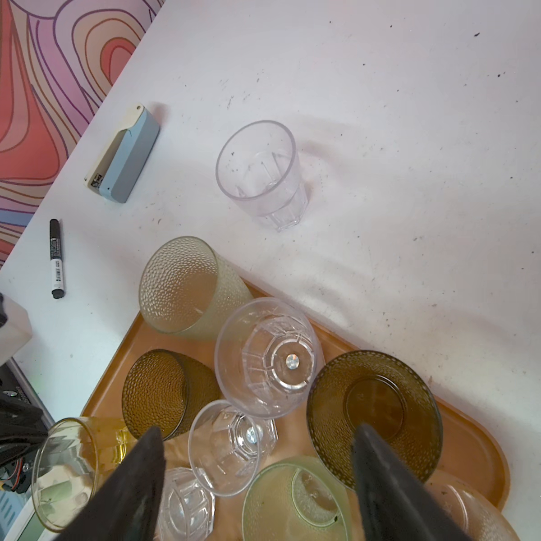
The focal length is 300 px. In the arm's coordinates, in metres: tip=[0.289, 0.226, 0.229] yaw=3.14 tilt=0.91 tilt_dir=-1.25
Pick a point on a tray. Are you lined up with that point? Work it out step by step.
Tray: pixel (473, 457)
Going straight down, the gripper lands at: (319, 419)
Error right in the image ≈ 0.098 m
Error up in the image ≈ -0.029 m
Image right, in the arm's axes = (cos(yaw), sin(yaw)) = (cos(3.14), sin(3.14)) = (-1.000, 0.002)
Image up, in the arm's axes = (-sin(yaw), cos(yaw)) = (-0.002, -1.000)
Move = error right · image right + error up · image up = 0.098 · (-1.000, 0.002) + (-0.029) · (-0.002, -1.000) = (-0.098, 0.029) m
Target = tip + move = (0.289, 0.226) + (-0.098, 0.029) = (0.191, 0.255) m
Length of the move = √((-0.098)² + 0.029²) = 0.102 m
Lined up (within 0.02 m)? 0.102 ≥ 0.02, so no
